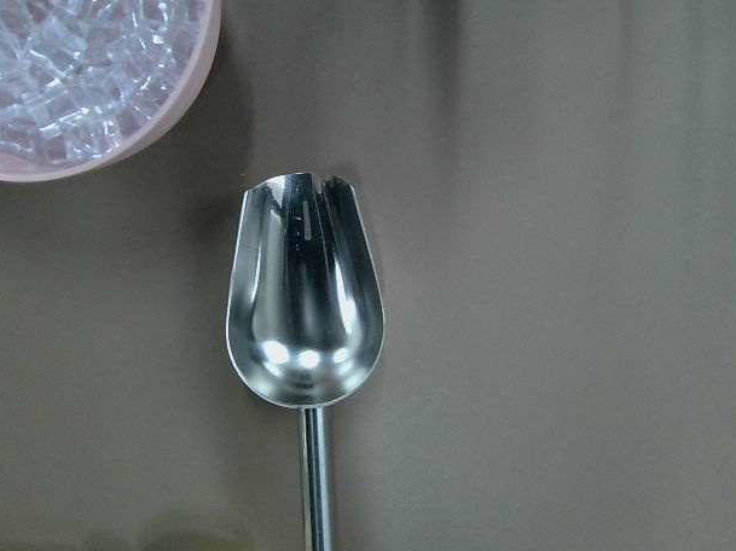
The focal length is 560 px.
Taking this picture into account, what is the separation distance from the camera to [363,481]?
15.40 inches

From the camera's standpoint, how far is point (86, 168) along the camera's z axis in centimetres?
27.7

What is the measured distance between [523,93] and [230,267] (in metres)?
0.224

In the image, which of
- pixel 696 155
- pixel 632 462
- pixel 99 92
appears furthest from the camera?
pixel 632 462

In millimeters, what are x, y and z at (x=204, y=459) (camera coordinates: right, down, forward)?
(-114, 129, 392)

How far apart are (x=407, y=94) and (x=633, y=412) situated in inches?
10.31

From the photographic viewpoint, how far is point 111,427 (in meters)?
0.391

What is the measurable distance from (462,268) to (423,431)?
116 mm

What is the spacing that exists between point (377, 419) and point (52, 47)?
302 mm

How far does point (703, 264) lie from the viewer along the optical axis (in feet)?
1.210

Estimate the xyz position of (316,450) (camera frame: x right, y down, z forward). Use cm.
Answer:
(-3.1, 10.6, 33.9)

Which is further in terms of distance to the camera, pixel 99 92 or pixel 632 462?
pixel 632 462

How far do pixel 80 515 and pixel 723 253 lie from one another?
0.477 metres

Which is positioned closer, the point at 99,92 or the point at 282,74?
the point at 99,92

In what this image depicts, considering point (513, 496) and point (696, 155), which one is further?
point (513, 496)

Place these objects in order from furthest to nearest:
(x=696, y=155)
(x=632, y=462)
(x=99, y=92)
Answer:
(x=632, y=462)
(x=696, y=155)
(x=99, y=92)

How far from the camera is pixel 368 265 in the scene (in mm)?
349

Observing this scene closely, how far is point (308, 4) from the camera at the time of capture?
1.170 feet

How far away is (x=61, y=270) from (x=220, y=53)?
0.182 meters

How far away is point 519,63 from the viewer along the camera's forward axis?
357 mm

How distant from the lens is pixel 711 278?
1.213 feet

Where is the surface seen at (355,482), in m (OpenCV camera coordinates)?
(-0.008, 0.144, 0.391)

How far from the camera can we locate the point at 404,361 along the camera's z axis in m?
0.382
